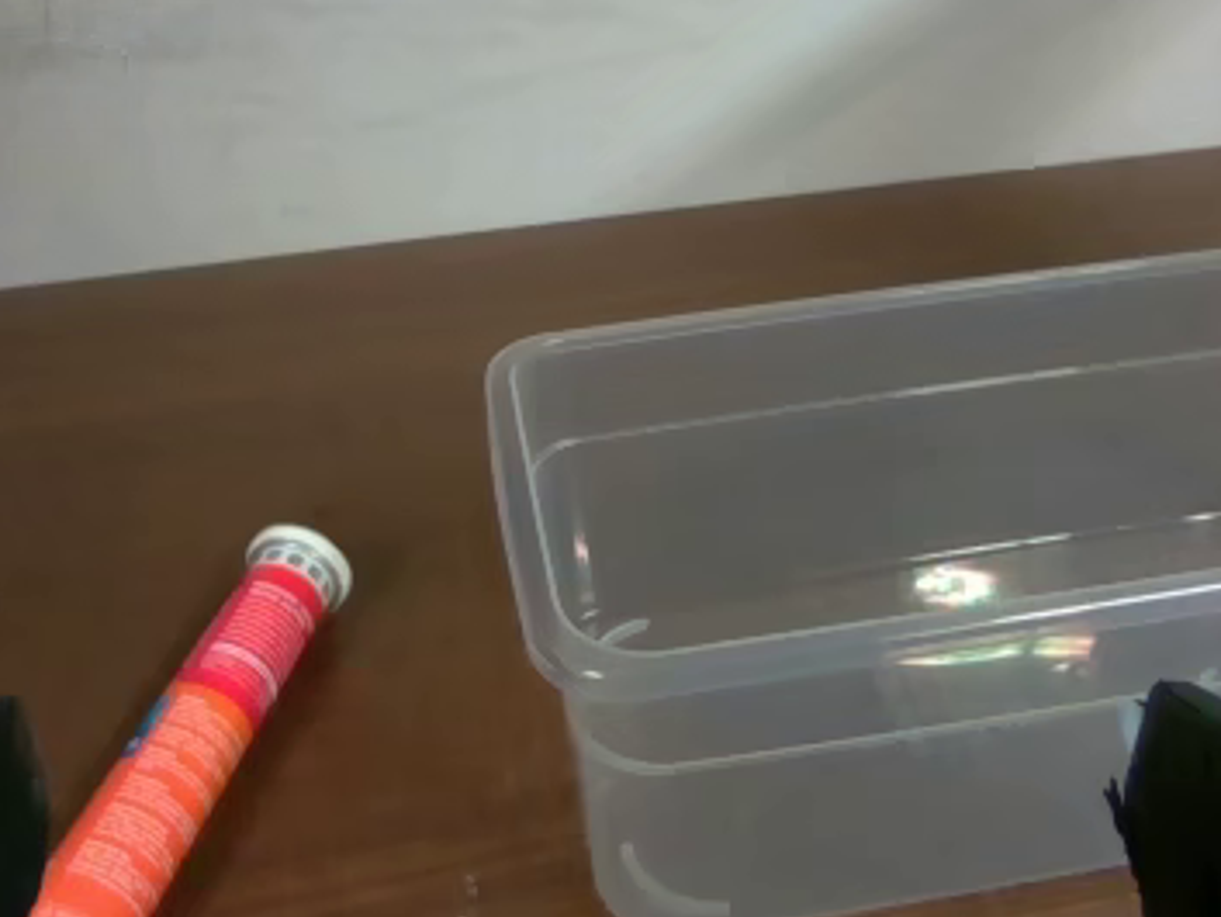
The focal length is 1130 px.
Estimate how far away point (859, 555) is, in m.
0.366
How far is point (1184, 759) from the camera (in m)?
0.087
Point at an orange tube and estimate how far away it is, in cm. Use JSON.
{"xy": [126, 846], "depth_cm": 26.4}
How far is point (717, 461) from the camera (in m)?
0.339
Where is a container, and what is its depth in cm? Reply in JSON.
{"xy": [904, 517], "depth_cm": 36.1}
